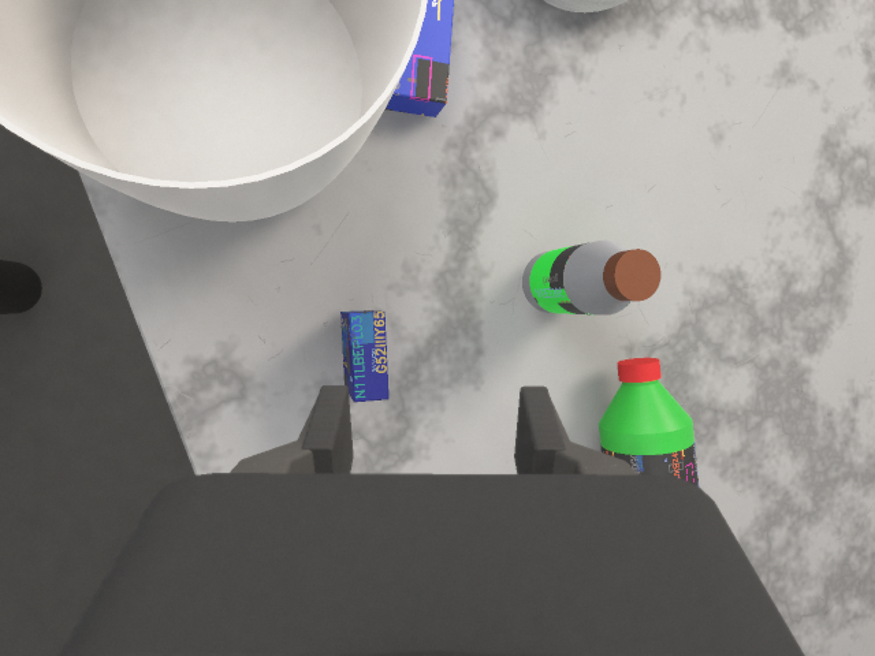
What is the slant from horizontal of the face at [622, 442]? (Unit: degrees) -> 61
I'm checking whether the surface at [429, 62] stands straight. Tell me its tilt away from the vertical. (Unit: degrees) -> 90
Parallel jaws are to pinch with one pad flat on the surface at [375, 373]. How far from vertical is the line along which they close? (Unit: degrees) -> 0
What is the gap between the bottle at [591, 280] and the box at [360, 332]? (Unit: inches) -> 4.6
